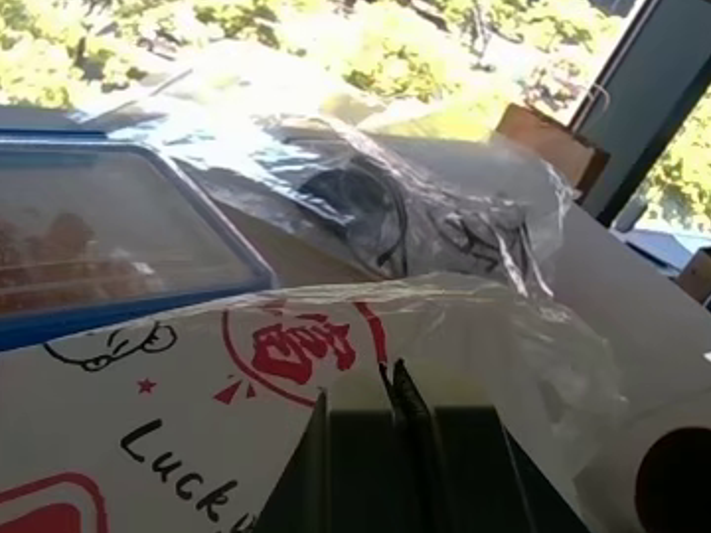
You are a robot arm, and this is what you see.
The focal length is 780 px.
Camera-to-point at x=409, y=218 range? -> Approx. 59.0 centimetres
Find which of the point at x=182, y=198 and the point at x=279, y=530 lies farther from the camera. -> The point at x=182, y=198
Of the point at x=478, y=139 and the point at x=427, y=158, which sits deeper in the scene? -> The point at x=478, y=139
From this vantage point, how far off is the point at x=461, y=427? -> Approx. 7.7 centimetres
Estimate the distance from the camera to the point at x=62, y=301. -> Approx. 31.1 centimetres
